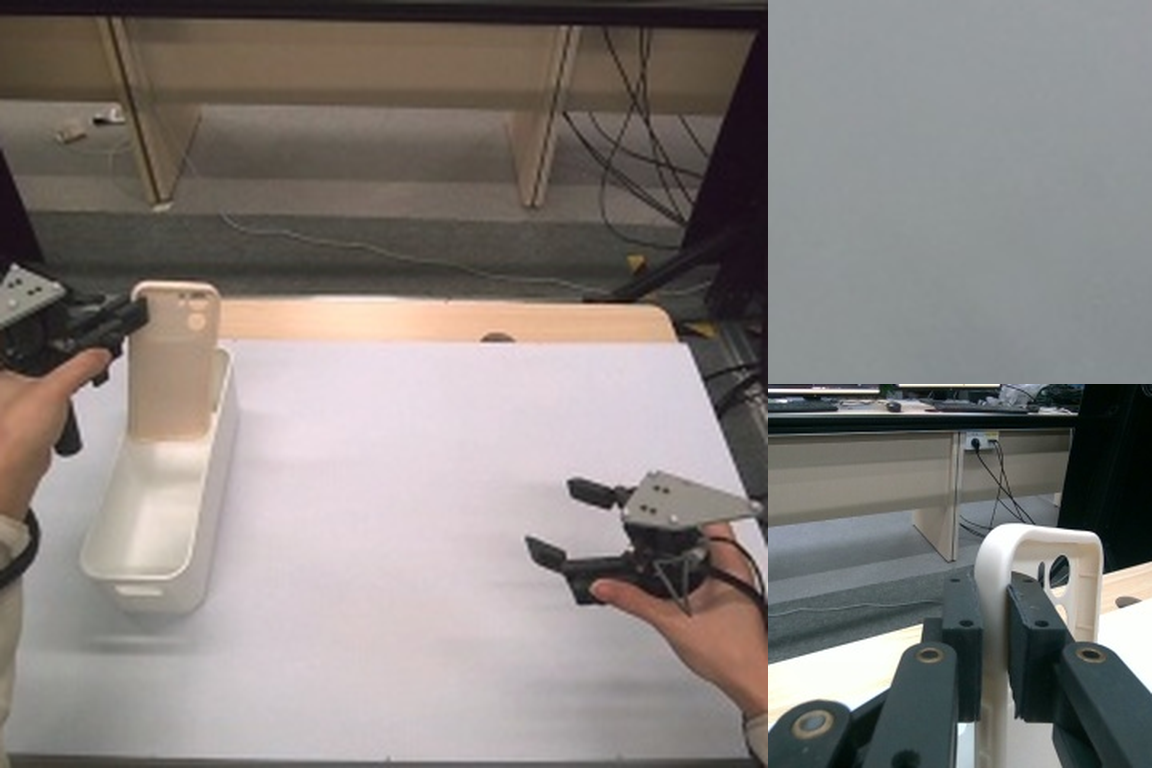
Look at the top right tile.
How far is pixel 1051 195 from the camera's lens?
26.0 centimetres

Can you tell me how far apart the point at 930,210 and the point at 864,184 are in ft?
0.076

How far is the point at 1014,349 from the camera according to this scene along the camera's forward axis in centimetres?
22.3

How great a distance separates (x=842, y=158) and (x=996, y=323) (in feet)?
0.251

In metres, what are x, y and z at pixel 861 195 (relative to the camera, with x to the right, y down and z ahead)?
(-0.032, 0.001, 0.254)

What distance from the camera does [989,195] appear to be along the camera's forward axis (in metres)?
0.258

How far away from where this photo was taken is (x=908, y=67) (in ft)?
0.965

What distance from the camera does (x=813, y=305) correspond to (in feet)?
0.744

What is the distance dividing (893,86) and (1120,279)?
4.19 inches

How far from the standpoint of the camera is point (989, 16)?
1.047ft

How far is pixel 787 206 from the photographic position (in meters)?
0.248

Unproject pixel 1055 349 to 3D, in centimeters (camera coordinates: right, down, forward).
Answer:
(2.6, 4.2, 22.4)

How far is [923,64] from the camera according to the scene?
0.974ft

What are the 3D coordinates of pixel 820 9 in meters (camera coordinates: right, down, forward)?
(-0.056, -0.074, 0.313)

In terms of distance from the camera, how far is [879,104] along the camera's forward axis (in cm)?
28.0
